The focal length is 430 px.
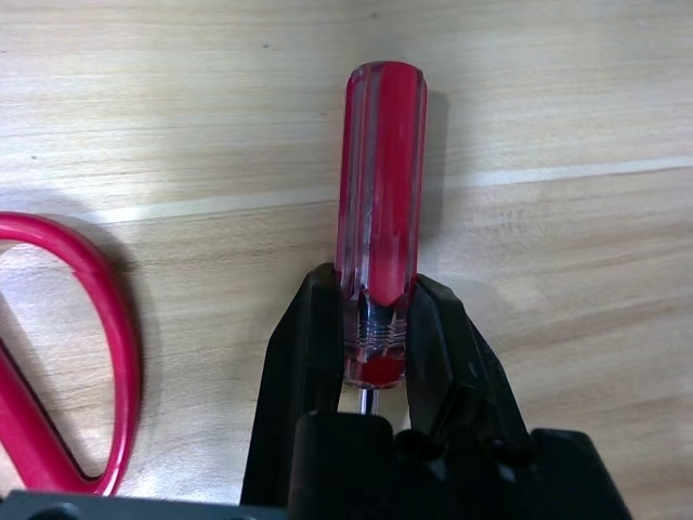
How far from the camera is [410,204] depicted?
4.07 inches

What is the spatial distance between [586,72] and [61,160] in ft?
0.509

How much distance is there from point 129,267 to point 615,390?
0.487 ft

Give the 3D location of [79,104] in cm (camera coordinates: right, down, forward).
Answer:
(-7.2, -4.5, 11.6)

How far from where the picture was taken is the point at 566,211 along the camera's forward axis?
127 millimetres

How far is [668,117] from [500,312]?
0.081 m

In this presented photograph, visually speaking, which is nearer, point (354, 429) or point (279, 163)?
point (354, 429)

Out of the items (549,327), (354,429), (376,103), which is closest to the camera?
(354,429)

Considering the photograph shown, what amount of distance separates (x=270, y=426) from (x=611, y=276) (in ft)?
0.373

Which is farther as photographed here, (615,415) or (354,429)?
(615,415)

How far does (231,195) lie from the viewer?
0.393ft

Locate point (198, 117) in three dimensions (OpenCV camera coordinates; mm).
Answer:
(-41, -42, 119)

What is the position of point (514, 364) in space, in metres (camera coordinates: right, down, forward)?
(0.051, 0.029, 0.126)

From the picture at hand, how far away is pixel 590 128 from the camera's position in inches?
5.03

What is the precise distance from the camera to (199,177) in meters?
0.119

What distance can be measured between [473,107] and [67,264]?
12.1 centimetres

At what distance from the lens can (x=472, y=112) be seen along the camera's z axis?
12.5 centimetres

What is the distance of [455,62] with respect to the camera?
125 millimetres

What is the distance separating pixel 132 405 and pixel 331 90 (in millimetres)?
103

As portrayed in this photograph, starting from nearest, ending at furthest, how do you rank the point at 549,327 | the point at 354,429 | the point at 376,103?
the point at 354,429
the point at 376,103
the point at 549,327

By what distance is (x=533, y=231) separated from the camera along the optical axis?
127 millimetres

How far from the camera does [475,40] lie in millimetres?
125

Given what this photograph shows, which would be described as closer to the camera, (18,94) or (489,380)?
(489,380)
